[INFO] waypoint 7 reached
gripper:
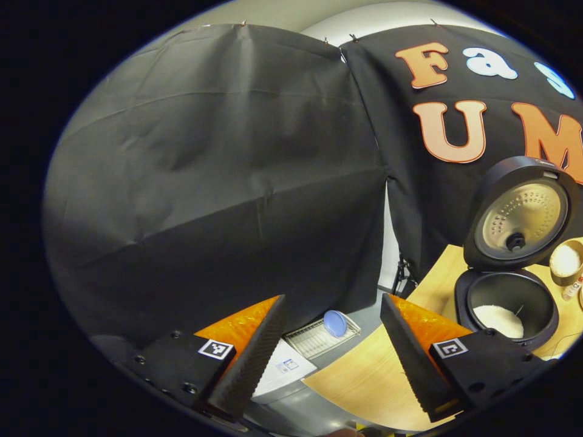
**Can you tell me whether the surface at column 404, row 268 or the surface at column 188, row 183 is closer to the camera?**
The surface at column 188, row 183.

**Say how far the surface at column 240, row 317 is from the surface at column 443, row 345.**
4.6 inches.

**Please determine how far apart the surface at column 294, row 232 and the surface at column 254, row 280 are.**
8.5 inches.

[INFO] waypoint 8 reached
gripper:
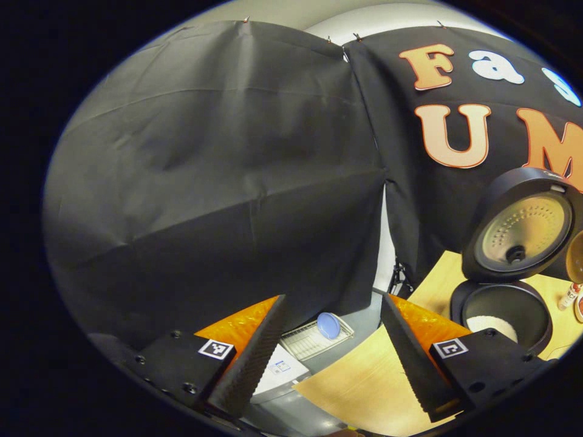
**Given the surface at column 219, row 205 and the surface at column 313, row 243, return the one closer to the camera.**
The surface at column 219, row 205.

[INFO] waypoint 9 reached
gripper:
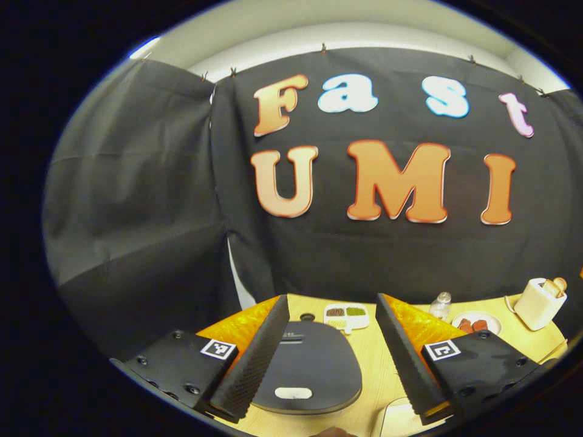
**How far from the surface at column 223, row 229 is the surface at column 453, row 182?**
41.0 inches.

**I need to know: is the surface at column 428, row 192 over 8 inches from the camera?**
Yes.

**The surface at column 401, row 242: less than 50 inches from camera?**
Yes.

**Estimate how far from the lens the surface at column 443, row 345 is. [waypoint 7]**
1.9 inches.

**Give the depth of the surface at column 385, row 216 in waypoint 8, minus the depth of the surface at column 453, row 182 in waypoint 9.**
21.2 inches.

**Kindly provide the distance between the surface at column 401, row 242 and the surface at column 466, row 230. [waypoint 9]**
9.1 inches.

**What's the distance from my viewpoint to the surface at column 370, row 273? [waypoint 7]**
43.8 inches.

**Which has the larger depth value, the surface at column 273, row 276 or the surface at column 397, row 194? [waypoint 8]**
The surface at column 397, row 194.

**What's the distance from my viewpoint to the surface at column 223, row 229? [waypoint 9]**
39.1 inches.

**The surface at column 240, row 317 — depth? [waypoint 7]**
4.2 inches.

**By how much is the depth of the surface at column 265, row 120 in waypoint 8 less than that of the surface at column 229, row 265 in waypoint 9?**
20.8 inches.

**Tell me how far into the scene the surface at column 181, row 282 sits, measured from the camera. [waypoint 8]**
17.3 inches.

